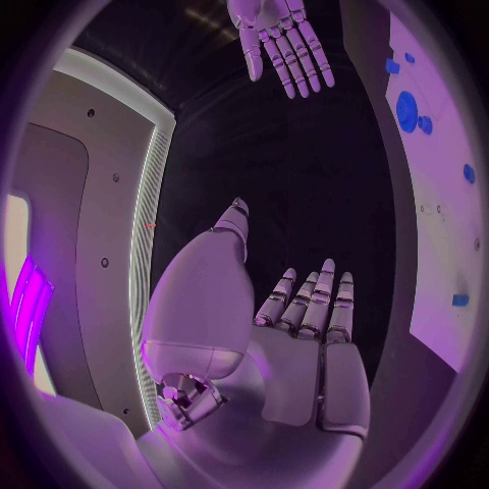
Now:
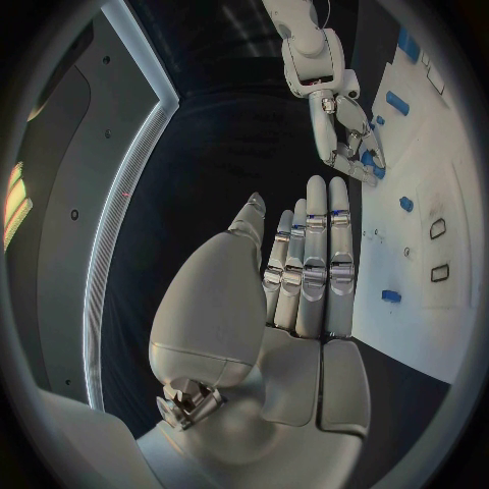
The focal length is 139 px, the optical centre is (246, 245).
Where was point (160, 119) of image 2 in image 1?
[162, 142]
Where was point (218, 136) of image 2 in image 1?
[223, 134]
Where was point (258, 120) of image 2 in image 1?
[259, 102]
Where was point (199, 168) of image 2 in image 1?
[212, 175]
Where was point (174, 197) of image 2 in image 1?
[195, 212]
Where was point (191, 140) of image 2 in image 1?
[196, 149]
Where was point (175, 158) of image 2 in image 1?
[186, 173]
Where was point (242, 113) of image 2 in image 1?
[241, 101]
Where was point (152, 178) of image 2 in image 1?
[169, 201]
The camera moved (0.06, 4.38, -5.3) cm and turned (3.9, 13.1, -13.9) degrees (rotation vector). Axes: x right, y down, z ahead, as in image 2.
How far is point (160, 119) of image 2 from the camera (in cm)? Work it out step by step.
Match in image 1: (162, 142)
Lens distortion: too large to triangulate
Depth: about 111.7 cm
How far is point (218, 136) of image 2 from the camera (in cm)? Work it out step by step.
Match in image 1: (223, 134)
Lens distortion: too large to triangulate
Depth: about 85.0 cm
